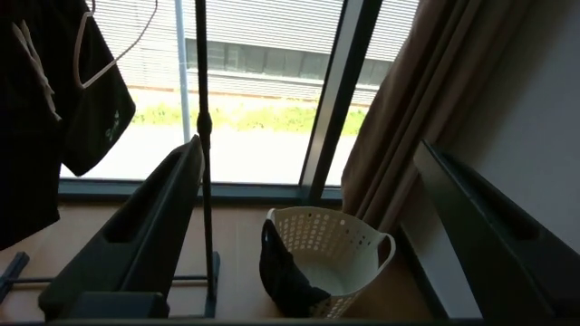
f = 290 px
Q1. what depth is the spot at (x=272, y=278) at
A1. ~40.1 in

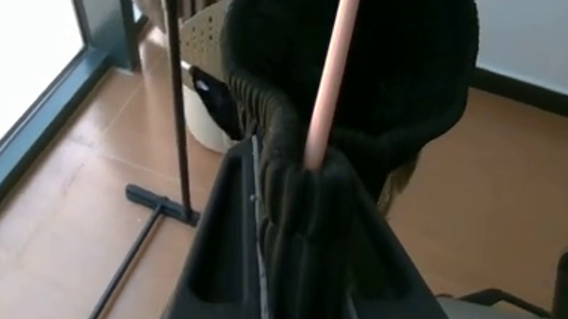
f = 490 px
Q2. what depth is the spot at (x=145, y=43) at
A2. ~70.6 in

